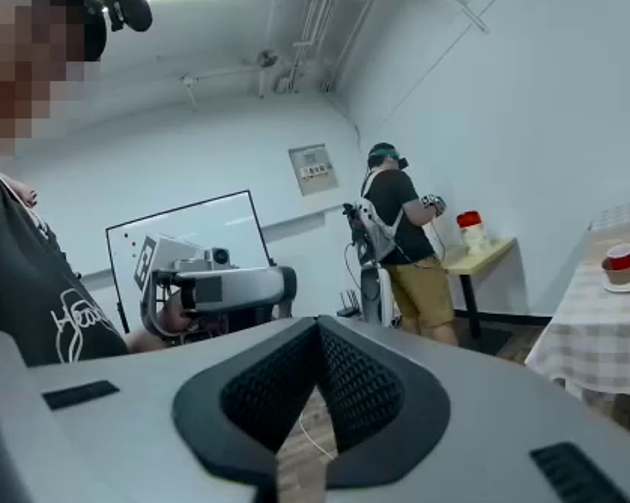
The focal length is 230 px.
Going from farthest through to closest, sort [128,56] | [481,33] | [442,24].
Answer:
[128,56]
[442,24]
[481,33]

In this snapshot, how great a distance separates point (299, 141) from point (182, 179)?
1372mm

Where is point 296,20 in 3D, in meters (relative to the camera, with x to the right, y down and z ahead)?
(-0.187, -2.302, 1.555)

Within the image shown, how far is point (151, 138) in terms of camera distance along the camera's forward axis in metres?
1.964

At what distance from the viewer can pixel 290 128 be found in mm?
2394

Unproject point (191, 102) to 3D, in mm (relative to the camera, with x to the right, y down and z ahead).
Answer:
(-1363, -1562, 1936)

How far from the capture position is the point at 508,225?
134.1 centimetres

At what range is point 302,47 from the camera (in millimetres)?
1769

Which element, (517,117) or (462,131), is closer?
(517,117)

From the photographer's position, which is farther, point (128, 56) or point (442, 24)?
point (128, 56)

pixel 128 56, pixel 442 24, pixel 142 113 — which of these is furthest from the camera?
pixel 142 113

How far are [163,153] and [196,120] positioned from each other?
531 millimetres

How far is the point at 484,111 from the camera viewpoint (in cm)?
115.5

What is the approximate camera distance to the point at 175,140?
80.36 inches

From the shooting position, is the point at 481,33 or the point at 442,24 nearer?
the point at 481,33

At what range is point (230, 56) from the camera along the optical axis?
1.766 m

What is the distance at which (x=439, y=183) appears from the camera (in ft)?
5.876

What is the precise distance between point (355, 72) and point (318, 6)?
0.934 m

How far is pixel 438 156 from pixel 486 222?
2.249 ft

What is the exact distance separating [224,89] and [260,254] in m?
2.026

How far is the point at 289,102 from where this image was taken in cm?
240.2

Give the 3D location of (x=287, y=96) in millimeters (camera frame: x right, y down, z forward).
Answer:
(-346, -1917, 2399)

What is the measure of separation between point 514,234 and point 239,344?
1909 millimetres
